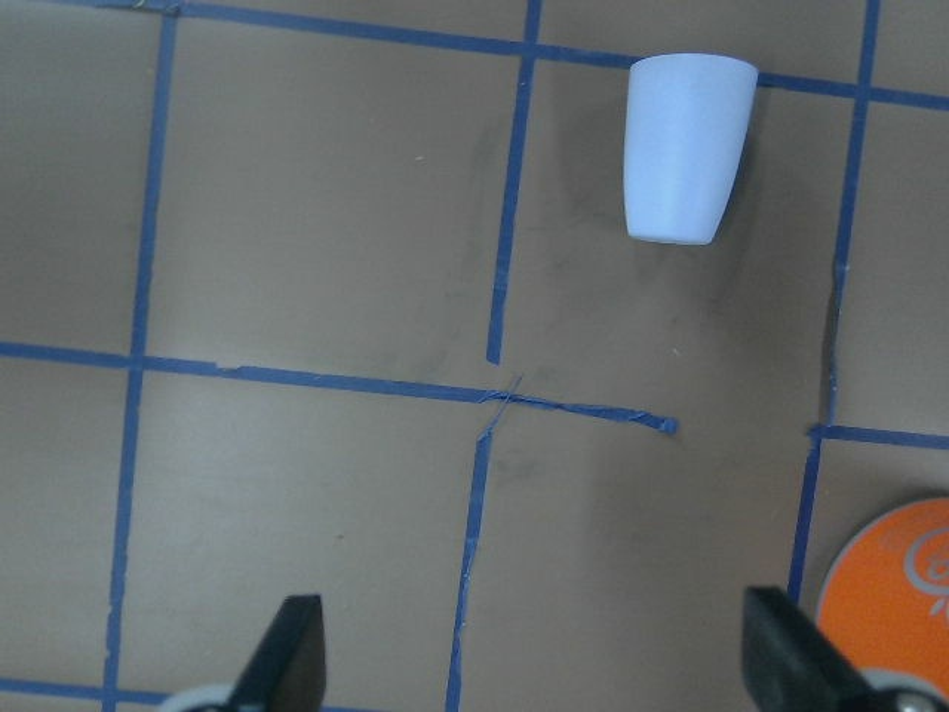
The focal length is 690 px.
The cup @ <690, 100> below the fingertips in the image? no
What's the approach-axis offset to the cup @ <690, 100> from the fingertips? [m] 0.275 m
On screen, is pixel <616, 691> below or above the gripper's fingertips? below
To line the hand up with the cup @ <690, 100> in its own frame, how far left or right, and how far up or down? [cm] 11.3 cm right, 18.6 cm up
